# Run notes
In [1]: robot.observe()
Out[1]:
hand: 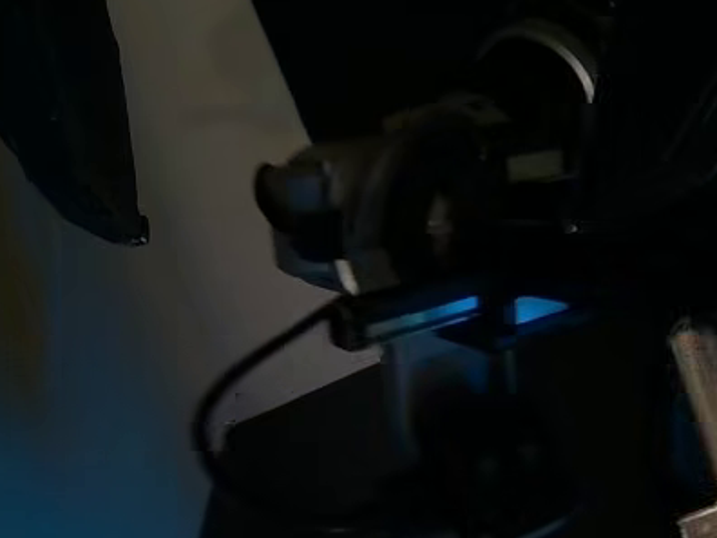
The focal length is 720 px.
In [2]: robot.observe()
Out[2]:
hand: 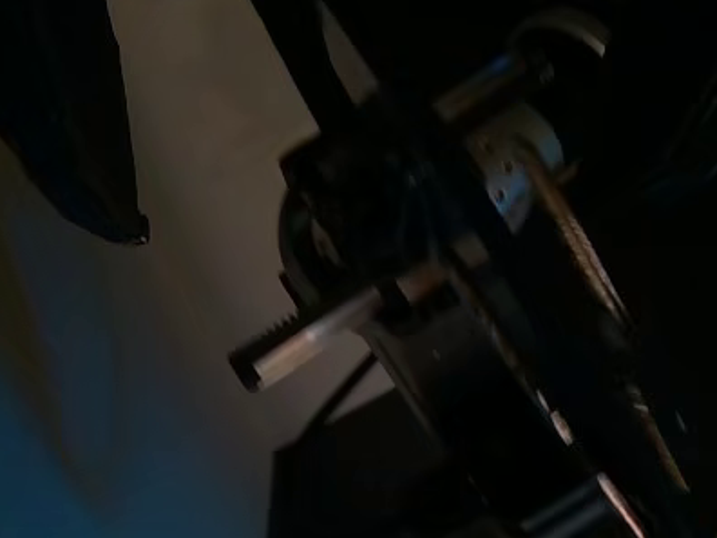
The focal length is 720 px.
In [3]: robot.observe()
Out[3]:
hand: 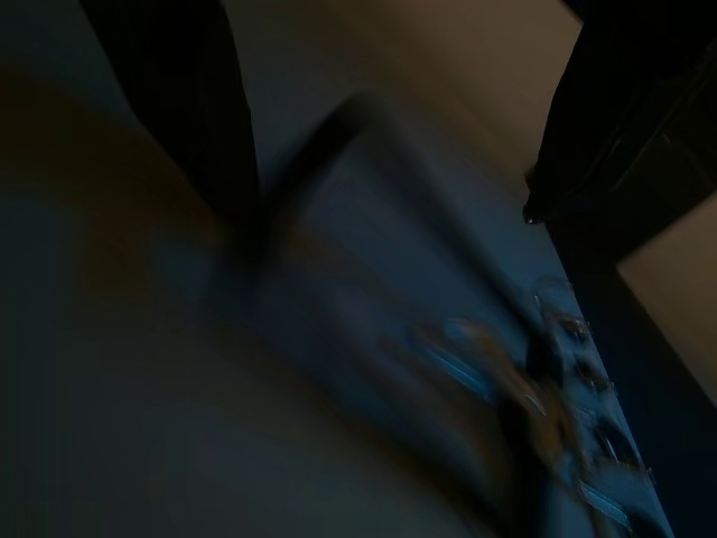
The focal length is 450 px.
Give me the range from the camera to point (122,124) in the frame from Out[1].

approximately 96mm

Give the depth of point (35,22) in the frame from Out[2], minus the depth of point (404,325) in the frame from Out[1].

-112mm

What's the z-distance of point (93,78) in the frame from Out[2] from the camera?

approximately 84mm

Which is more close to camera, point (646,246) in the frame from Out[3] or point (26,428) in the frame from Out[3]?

point (26,428) in the frame from Out[3]

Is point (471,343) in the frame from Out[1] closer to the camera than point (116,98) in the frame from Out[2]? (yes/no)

no

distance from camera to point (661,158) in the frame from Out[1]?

approximately 92mm

